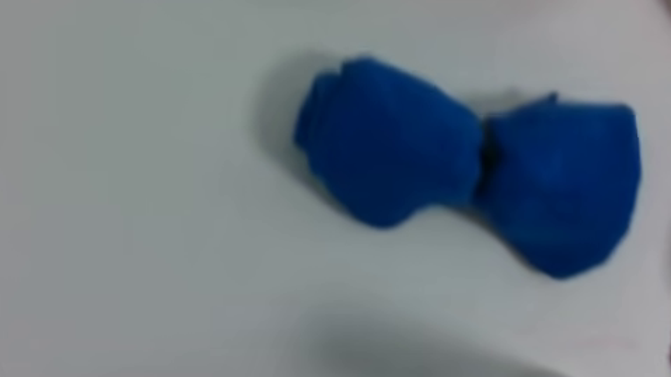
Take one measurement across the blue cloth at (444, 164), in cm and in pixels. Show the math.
Real size ≈ 16.5 cm
Edge pixels: (295, 136), (635, 200)
Size in the image = sqrt((635 - 295)^2 + (200 - 136)^2) = 346 px
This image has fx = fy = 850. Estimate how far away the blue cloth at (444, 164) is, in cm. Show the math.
Distance from the camera = focal length * real size / size in the image = 850 * 16.5 / 346 = 40.5 cm
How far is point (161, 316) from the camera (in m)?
0.443
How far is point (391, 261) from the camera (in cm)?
44.9
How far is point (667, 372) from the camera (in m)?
0.442
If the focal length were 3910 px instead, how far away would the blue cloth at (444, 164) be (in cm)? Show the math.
Distance from the camera = focal length * real size / size in the image = 3910 * 16.5 / 346 = 186.5 cm
